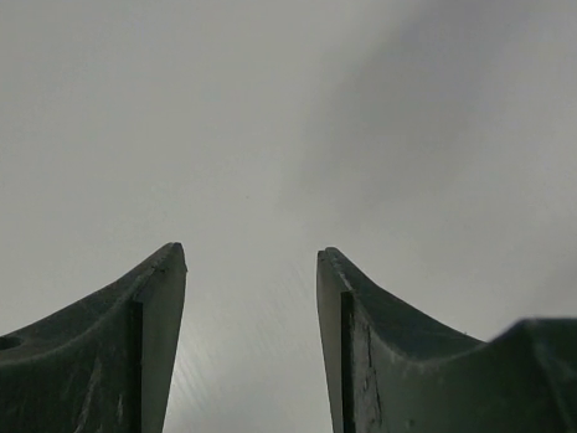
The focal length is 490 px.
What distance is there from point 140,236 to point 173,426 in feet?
0.412

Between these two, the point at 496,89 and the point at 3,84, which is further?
the point at 3,84

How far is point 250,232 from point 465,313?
13.6 centimetres

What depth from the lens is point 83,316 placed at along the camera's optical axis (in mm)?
90

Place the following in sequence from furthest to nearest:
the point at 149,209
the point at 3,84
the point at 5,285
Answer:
the point at 3,84, the point at 5,285, the point at 149,209

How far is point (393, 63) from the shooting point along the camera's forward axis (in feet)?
1.007

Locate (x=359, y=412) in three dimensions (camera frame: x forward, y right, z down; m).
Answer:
(0.083, 0.012, 0.033)

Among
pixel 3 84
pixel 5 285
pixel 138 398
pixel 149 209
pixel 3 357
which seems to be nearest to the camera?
pixel 3 357

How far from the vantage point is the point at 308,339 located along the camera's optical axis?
0.956 feet

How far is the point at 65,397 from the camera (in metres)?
0.065

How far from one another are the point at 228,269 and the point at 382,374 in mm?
254

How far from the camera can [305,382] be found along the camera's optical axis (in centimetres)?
28.7

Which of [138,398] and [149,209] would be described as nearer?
[138,398]

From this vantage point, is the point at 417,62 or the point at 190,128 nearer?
the point at 417,62

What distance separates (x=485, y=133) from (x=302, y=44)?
13.4cm

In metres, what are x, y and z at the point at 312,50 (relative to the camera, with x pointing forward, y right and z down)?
(0.326, 0.016, -0.112)

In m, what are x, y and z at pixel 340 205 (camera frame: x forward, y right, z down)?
(0.300, 0.032, -0.007)

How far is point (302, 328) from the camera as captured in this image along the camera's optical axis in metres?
0.294

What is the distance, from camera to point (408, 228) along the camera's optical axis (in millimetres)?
286

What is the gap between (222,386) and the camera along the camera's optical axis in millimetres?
301

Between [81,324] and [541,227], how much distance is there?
25.0 cm

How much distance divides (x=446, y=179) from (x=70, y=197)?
268mm

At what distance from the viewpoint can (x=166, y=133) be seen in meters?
0.348
